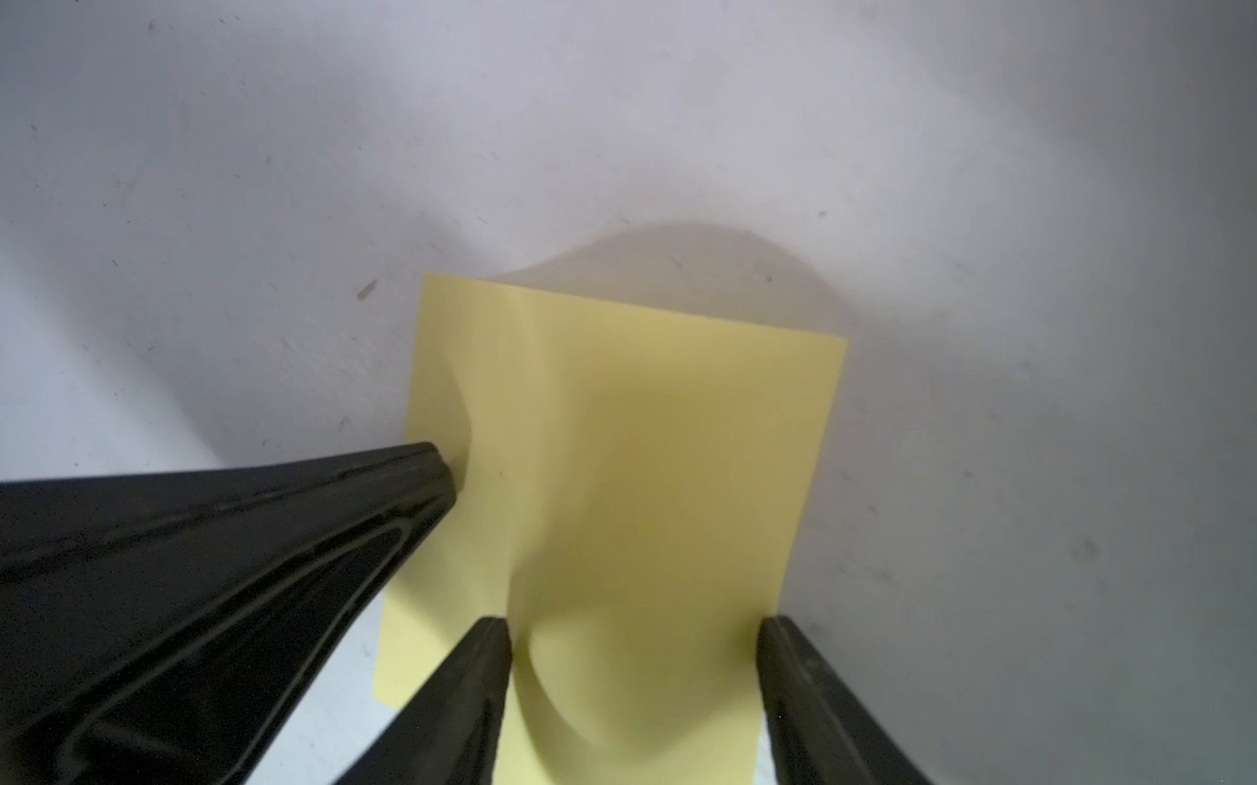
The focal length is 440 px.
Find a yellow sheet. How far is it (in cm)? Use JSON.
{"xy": [626, 429], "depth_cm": 8.7}
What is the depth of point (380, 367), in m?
0.105
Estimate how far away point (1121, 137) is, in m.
0.065
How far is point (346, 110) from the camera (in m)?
0.100
